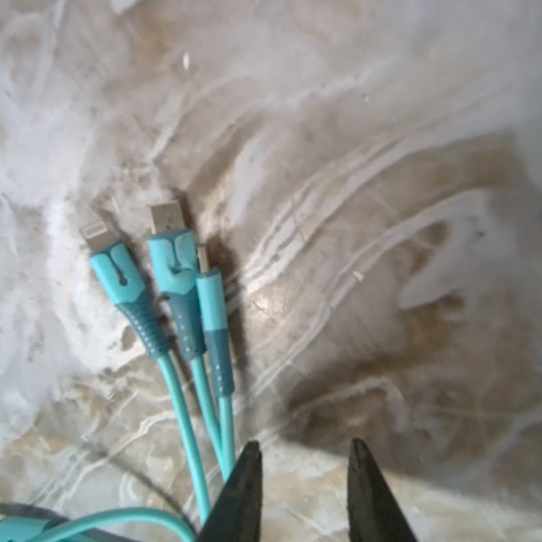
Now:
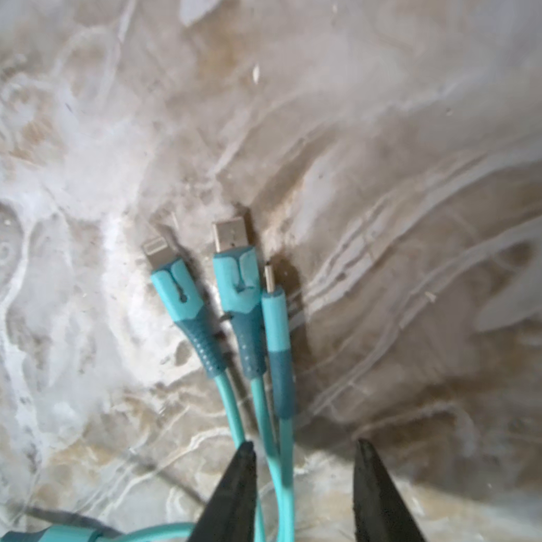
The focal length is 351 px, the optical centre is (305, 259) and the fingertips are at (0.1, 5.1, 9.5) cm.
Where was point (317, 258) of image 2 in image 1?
[252, 240]
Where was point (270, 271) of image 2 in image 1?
[203, 251]
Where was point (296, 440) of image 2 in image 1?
[239, 420]
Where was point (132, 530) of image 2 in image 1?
[80, 517]
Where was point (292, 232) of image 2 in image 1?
[227, 215]
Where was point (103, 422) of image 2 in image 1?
[54, 410]
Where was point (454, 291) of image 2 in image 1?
[379, 269]
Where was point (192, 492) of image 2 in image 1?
[143, 477]
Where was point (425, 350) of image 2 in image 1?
[355, 328]
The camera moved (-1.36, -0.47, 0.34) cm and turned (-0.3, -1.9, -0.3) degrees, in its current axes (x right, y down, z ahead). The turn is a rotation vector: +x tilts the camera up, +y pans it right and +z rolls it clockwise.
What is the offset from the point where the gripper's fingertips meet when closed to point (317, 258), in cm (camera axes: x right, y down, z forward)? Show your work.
Match in image 1: (252, 240)
Lens distortion: small
With the camera's turn undone = (252, 240) rotated by (0.3, 1.9, 0.3) degrees = (264, 238)
Disparity in x = 264 - 317 = -53 px
Pixels from centre = 264 - 305 = -41 px
Depth = (focal length * move right - pixels from centre * move ahead) / disparity = (351 * (-1.36) - (-41) * 0.34) / (-53) = (-477.36 - (-13.94)) / (-53) = -463.42 / (-53) = 8.7 cm
Right of the camera = (x - centre x) * depth / focal length = (317 - 305) * 8.7 / 351 = 0.3 cm
Down from the camera = (y - centre y) * depth / focal length = (258 - 259) * 8.7 / 351 = 0.0 cm
Offset = (right, down, depth) - fingertips = (0.3, 0.0, 8.7) - (0.1, 5.1, 9.5) = (0.2, -5.1, -0.8) cm
Would the fingertips close on that exact spot? no
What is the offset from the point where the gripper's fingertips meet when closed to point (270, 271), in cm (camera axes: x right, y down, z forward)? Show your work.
Match in image 1: (203, 251)
Lens distortion: small
With the camera's turn undone = (203, 251) rotated by (0.3, 1.9, 0.3) degrees = (216, 249)
Disparity in x = 216 - 270 = -54 px
Pixels from centre = 216 - 305 = -89 px
Depth = (focal length * move right - pixels from centre * move ahead) / disparity = (351 * (-1.36) - (-89) * 0.34) / (-54) = (-477.36 - (-30.26)) / (-54) = -447.1 / (-54) = 8.3 cm
Right of the camera = (x - centre x) * depth / focal length = (270 - 305) * 8.3 / 351 = -0.8 cm
Down from the camera = (y - centre y) * depth / focal length = (271 - 259) * 8.3 / 351 = 0.3 cm
Offset = (right, down, depth) - fingertips = (-0.8, 0.3, 8.3) - (0.1, 5.1, 9.5) = (-0.9, -4.8, -1.2) cm
Would the fingertips close on that exact spot? no
